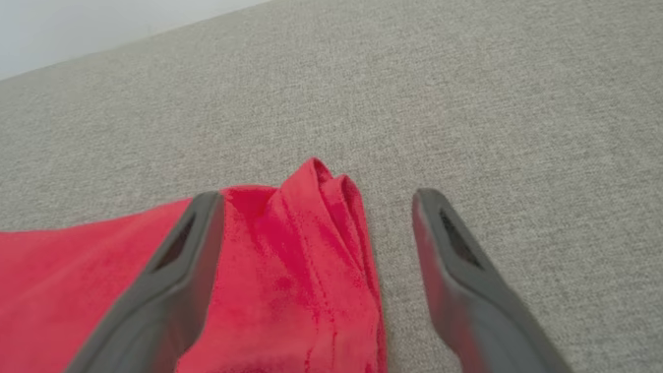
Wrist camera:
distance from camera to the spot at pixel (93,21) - 55 cm
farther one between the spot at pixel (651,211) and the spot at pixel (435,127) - The spot at pixel (435,127)
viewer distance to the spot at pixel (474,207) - 17 cm
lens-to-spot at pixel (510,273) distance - 15 cm
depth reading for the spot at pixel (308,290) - 15 cm
